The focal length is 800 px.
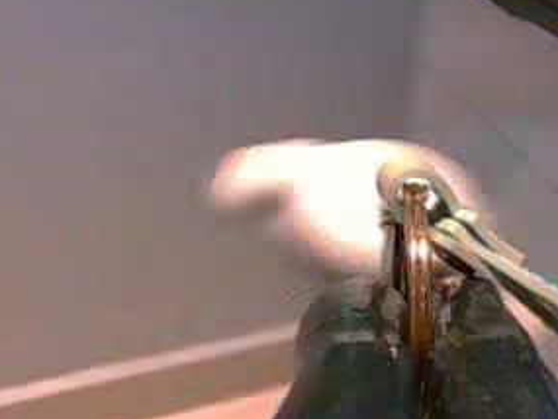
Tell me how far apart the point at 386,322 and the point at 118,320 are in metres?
0.799

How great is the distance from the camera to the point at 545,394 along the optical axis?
0.220 ft

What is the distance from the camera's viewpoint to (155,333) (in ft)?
2.877

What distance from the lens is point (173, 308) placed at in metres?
0.865

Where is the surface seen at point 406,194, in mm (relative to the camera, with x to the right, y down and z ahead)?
(15, -2, 93)

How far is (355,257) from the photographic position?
0.092 meters

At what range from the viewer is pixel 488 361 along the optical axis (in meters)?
0.072

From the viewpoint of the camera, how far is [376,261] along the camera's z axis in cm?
8.9

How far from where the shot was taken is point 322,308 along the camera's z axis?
88mm

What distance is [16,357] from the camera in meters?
0.841

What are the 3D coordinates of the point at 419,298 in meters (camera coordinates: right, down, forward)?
(0.015, 0.010, 0.085)

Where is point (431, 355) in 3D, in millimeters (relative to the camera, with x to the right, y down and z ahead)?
(15, 15, 79)

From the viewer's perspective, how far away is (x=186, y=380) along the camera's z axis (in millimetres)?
916
